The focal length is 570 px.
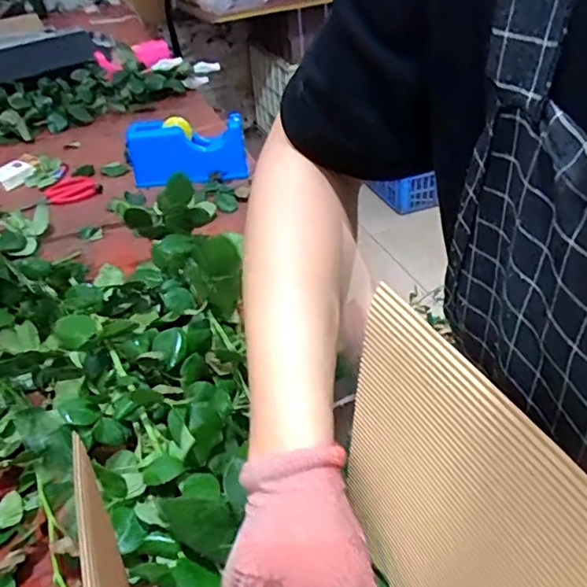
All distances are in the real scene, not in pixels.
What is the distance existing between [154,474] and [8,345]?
12.63 inches

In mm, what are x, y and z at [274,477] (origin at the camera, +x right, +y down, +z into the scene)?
(-10, 99, 306)

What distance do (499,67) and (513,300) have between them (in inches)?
3.39

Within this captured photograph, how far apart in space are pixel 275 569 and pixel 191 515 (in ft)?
0.294

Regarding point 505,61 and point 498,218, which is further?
point 498,218

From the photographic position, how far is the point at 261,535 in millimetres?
305

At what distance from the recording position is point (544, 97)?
0.187 metres

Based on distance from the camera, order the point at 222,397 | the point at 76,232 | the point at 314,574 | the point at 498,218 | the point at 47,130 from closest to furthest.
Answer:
the point at 498,218
the point at 314,574
the point at 222,397
the point at 76,232
the point at 47,130

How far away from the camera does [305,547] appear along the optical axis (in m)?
0.291

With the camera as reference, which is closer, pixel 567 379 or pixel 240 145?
pixel 567 379

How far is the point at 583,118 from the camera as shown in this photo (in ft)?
0.582

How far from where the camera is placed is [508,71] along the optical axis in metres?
0.196

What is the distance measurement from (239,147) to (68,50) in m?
1.591

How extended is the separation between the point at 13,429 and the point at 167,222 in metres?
0.303

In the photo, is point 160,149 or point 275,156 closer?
point 275,156

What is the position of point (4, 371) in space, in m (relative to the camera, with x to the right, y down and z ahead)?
(-0.307, 0.082, 0.603)

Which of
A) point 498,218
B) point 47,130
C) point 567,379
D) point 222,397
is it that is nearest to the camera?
point 567,379

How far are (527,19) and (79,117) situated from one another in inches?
58.82

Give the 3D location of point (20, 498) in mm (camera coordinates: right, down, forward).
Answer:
(-241, 181, 502)

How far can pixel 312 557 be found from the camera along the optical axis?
0.947ft

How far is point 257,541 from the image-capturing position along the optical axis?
0.304 m

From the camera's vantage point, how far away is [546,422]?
0.730 ft

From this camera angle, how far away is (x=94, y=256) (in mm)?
867
